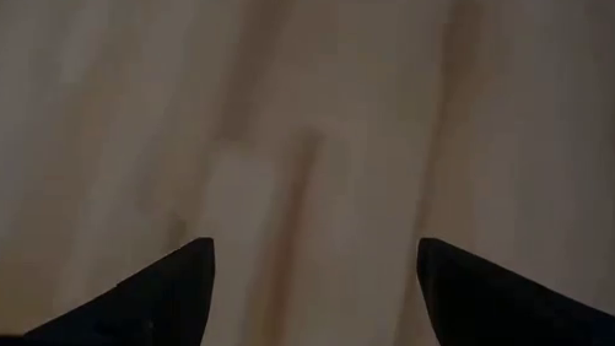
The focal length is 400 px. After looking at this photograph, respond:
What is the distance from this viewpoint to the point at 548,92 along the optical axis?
0.282m

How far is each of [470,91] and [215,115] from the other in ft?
0.562

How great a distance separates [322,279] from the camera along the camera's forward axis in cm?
24.2

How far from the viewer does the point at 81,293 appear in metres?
0.226

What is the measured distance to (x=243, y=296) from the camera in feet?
0.771

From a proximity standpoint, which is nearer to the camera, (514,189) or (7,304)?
(7,304)

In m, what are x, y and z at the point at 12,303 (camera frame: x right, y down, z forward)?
(-0.176, 0.078, 0.221)

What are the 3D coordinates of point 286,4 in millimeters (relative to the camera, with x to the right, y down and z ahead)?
(-15, -116, 277)

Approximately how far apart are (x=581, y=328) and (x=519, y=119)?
0.243 meters

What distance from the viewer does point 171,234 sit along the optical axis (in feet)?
0.782

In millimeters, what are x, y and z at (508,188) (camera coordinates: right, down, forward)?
(130, 10, 265)

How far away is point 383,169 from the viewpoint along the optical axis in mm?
259

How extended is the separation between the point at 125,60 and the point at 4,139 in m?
0.092

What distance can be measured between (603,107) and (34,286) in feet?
1.265

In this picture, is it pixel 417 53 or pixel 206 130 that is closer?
pixel 206 130

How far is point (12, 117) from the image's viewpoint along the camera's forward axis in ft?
0.799

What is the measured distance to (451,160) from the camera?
0.870ft

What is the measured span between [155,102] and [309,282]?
152mm

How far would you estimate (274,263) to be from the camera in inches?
9.48

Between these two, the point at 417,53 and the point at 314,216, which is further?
the point at 417,53

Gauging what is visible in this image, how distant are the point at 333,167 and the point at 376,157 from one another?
29mm
